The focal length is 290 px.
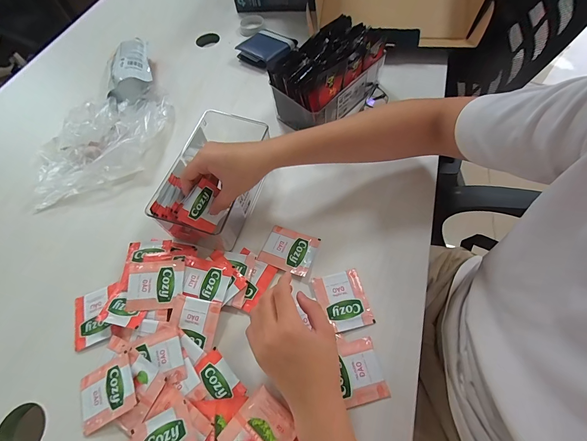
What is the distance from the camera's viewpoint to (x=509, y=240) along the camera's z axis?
1.166 feet

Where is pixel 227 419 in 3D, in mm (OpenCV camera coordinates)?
(-74, 223, 331)

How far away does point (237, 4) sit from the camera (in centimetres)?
76.9

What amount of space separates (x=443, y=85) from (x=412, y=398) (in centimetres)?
62.1

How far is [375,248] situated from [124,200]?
0.432 meters

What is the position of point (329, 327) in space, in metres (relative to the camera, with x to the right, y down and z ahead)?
(0.041, 0.119, 0.329)

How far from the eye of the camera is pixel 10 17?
1517mm

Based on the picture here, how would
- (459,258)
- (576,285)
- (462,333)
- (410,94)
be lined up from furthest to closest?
(410,94) → (459,258) → (462,333) → (576,285)

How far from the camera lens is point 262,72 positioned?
638 millimetres

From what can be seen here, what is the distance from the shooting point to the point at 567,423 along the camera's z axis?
0.856ft

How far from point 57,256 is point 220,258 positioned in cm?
28.3

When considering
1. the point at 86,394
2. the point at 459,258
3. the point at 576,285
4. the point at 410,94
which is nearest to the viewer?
the point at 576,285

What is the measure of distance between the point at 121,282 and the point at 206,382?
19.0cm

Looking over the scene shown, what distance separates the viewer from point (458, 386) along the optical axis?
0.422 m

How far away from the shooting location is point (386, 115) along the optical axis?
0.389 meters

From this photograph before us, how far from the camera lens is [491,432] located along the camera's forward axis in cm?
38.9

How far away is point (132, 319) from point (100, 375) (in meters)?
0.072

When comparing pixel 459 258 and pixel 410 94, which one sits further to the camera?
pixel 410 94

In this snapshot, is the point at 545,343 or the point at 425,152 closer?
the point at 545,343

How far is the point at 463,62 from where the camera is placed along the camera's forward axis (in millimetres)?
604

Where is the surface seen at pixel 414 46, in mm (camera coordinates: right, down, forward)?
(246, -354, 598)

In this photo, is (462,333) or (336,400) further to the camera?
(462,333)

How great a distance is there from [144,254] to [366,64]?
0.489 m
